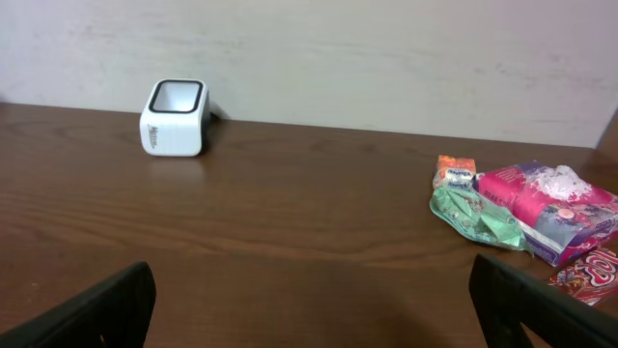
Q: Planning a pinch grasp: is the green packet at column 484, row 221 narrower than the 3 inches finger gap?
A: Yes
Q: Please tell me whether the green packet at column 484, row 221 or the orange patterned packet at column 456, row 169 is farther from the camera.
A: The orange patterned packet
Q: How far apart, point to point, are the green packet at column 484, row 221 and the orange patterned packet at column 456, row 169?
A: Roughly 0.123 metres
